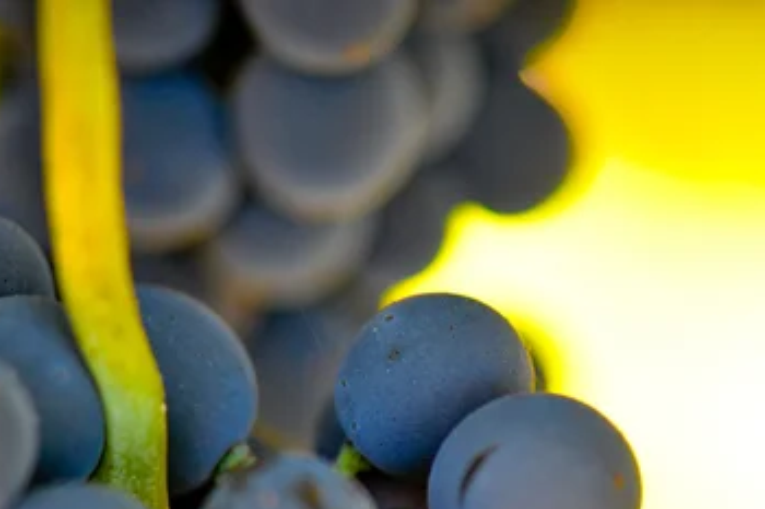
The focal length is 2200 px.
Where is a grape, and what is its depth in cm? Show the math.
Pixel: (534, 492)
Endpoints: (429, 486), (639, 499)
Size in the image = sqrt((639 - 429)^2 + (499 - 486)^2) = 210 px
Physical size: about 1.4 cm
Depth = focal length * physical size / size in the image = 2200 * 1.4 / 210 = 14.7 cm
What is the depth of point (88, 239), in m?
0.165
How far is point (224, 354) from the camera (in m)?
0.165
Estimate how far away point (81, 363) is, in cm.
15.3
